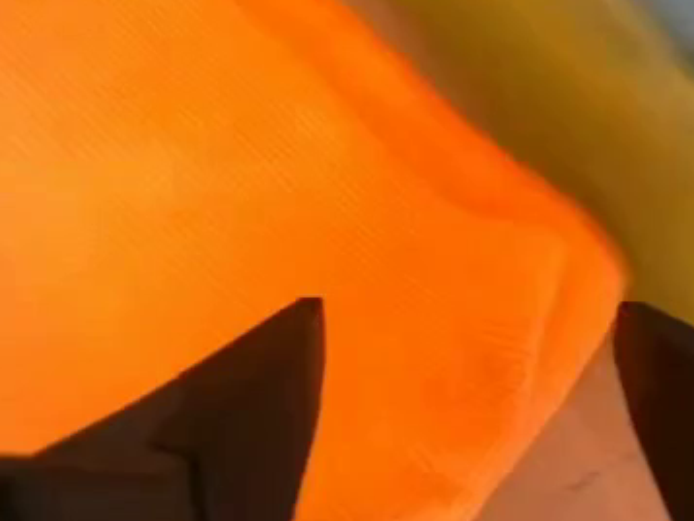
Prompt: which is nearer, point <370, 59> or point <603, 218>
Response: point <603, 218>

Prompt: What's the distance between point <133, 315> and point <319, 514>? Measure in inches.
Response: approx. 2.3 inches

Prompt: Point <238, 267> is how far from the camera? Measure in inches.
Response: approx. 6.0 inches

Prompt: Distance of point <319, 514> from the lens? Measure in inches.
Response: approx. 5.1 inches

